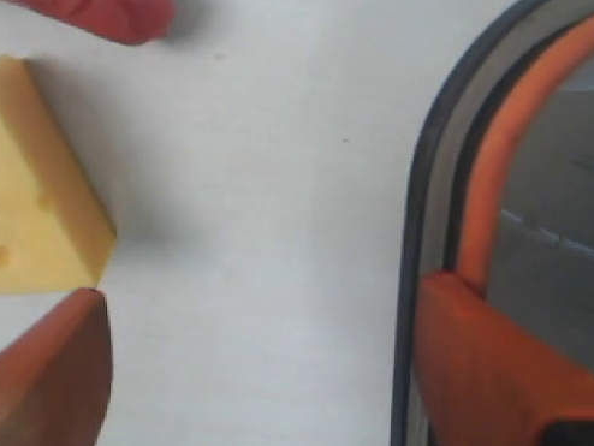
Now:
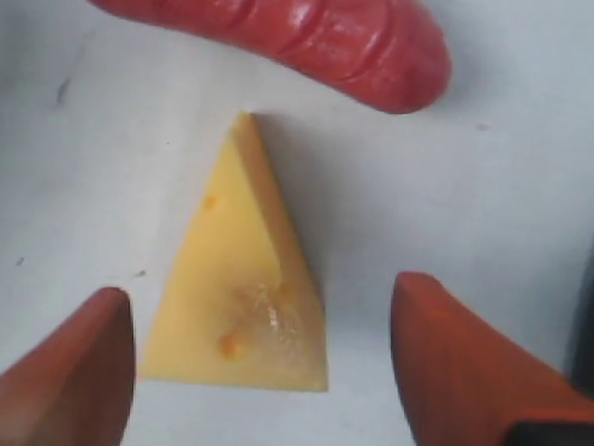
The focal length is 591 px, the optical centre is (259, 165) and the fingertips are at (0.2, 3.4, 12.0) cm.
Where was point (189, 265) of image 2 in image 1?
out of view
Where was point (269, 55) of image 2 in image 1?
out of view
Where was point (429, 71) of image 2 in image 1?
[142, 2]
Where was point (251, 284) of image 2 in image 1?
[11, 198]
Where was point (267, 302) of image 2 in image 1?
[28, 213]
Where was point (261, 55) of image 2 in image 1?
[1, 0]
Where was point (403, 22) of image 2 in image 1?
out of view
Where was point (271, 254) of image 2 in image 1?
[25, 171]
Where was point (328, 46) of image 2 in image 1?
out of view
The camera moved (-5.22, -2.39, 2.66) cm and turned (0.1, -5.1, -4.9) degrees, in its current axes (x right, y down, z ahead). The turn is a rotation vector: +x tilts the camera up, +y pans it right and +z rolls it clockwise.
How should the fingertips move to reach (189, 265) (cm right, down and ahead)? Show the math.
Match in image 1: out of view, so can't triangulate
Estimated depth ≈ 15.2 cm
Right of the camera = (x - centre x) · depth / focal length = (189 - 259) · 15.2 / 591 = -1.8 cm
Down from the camera = (y - centre y) · depth / focal length = (265 - 165) · 15.2 / 591 = 2.6 cm
Offset = (right, down, depth) - fingertips = (-1.8, 2.6, 15.2) - (0.2, 3.4, 12.0) = (-2.0, -0.8, 3.2) cm
Would the fingertips close on that exact spot? no
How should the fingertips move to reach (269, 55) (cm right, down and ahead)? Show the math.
Match in image 1: out of view, so can't triangulate
Estimated depth ≈ 14.2 cm
Right of the camera = (x - centre x) · depth / focal length = (269 - 259) · 14.2 / 591 = 0.2 cm
Down from the camera = (y - centre y) · depth / focal length = (55 - 165) · 14.2 / 591 = -2.6 cm
Offset = (right, down, depth) - fingertips = (0.2, -2.6, 14.2) - (0.2, 3.4, 12.0) = (0.0, -6.0, 2.2) cm
Would the fingertips close on that exact spot? no
